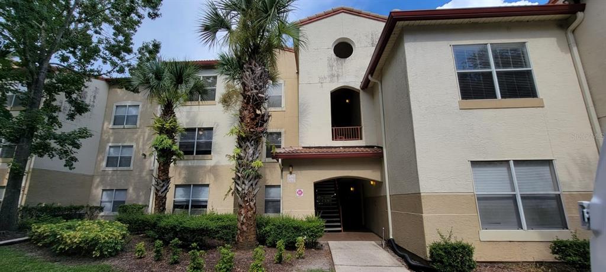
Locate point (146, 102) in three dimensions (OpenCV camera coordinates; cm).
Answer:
(-907, -194, 1468)

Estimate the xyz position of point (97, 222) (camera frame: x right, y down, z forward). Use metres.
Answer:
(-6.34, 2.68, 7.84)

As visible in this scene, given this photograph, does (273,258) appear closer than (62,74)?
Yes

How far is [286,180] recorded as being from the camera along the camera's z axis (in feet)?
32.6

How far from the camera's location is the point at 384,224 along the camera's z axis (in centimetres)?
949

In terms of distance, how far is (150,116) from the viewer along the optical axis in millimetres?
14555

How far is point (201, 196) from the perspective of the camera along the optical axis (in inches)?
504

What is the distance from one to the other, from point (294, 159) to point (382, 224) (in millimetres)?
4294

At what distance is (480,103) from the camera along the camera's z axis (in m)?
6.78

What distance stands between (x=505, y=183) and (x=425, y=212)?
2.10m

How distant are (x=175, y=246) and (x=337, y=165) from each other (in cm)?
606

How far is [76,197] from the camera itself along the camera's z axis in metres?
13.4

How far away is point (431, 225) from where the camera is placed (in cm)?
629

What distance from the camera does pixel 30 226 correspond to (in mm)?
9430

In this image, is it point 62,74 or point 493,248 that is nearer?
point 493,248

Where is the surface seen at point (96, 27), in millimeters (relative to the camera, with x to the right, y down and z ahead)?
(-9519, -4998, 11664)

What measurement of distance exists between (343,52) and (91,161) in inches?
584

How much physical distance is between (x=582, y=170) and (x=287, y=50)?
40.3ft

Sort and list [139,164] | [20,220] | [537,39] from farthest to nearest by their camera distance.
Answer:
[139,164], [20,220], [537,39]

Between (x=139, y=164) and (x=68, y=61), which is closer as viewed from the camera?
(x=68, y=61)

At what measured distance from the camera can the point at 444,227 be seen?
625cm

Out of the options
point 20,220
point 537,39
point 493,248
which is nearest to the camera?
point 493,248

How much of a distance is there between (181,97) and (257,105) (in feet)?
16.1
